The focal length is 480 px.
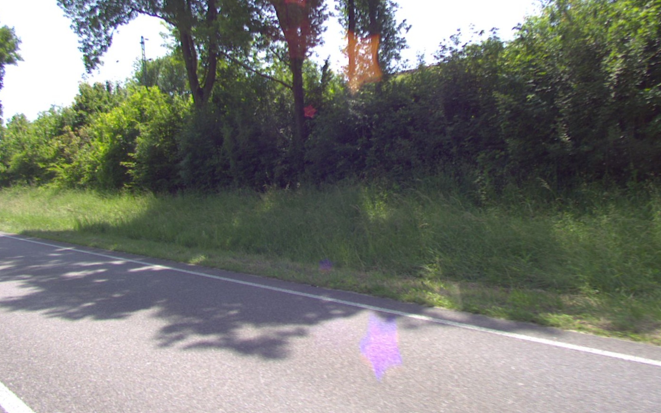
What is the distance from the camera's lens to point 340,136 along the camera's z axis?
53.6 ft

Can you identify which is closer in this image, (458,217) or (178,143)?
(458,217)

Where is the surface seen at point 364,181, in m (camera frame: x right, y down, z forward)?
(0.97, -0.72, 13.79)

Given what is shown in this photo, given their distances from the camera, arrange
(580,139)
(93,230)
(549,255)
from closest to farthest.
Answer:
1. (549,255)
2. (580,139)
3. (93,230)

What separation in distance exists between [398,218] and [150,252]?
574 cm

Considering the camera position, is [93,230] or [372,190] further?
[93,230]

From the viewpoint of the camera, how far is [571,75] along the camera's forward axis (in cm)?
1040

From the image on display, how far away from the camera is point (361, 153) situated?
1536 cm

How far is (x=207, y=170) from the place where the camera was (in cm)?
2135

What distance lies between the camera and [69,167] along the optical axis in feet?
96.7

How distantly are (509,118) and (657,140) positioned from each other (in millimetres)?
3982

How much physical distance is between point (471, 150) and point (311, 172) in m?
6.42

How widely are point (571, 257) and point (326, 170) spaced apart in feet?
34.3

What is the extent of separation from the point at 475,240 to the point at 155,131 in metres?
19.4

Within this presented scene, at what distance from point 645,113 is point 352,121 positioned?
826 centimetres

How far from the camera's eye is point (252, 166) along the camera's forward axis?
19.7 meters

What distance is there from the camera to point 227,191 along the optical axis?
20303 millimetres

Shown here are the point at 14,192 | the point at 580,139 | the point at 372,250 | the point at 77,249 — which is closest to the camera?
the point at 372,250

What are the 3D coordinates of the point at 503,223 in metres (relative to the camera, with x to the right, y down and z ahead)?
(3.67, 0.34, 10.29)

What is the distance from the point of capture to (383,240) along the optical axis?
35.5 ft

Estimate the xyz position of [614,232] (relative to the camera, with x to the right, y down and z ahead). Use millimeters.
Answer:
(4369, 379, 7542)

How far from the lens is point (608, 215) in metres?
9.26

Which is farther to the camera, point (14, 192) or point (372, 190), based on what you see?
point (14, 192)
